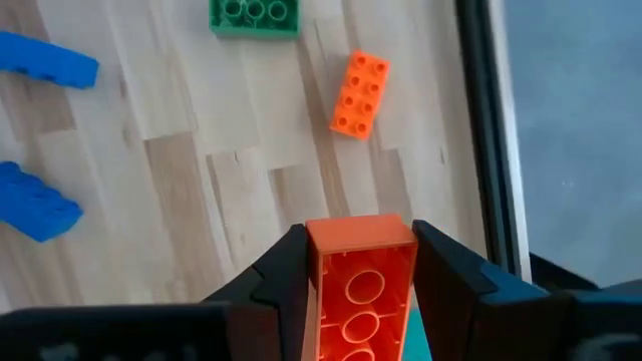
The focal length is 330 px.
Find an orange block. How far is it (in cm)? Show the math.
Location: (364, 246)
Opposite edges: (317, 292), (410, 286)
Size in the image = √((410 − 317)² + (292 − 286)²) = 93 px
True size ≈ 2.7 cm
Depth = focal length × true size ÷ size in the image = 330 × 2.7 ÷ 93 = 9.6 cm
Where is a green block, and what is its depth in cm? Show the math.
Location: (244, 18)
Opposite edges: (210, 19), (298, 19)
Size in the image = 298 − 210 = 88 px
True size ≈ 6.4 cm
Depth = focal length × true size ÷ size in the image = 330 × 6.4 ÷ 88 = 24.0 cm
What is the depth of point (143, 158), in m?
0.26
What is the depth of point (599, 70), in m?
1.23
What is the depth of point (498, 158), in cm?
29.1
